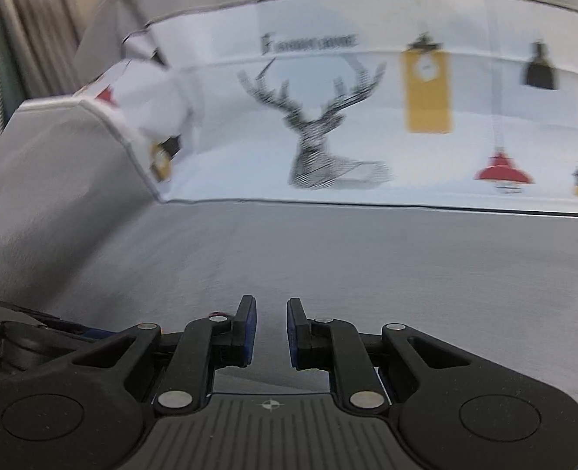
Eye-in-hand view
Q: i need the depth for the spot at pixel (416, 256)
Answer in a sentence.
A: The camera is separated from the spot at pixel (416, 256) by 29 cm.
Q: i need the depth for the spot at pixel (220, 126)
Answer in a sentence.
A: The camera is separated from the spot at pixel (220, 126) by 45 cm.
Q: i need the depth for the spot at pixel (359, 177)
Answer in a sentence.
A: The camera is separated from the spot at pixel (359, 177) by 39 cm.
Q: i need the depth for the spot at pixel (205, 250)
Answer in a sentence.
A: The camera is separated from the spot at pixel (205, 250) by 34 cm.
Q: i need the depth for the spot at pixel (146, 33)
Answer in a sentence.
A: The camera is separated from the spot at pixel (146, 33) by 42 cm.
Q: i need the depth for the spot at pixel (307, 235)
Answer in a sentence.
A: The camera is separated from the spot at pixel (307, 235) by 34 cm.
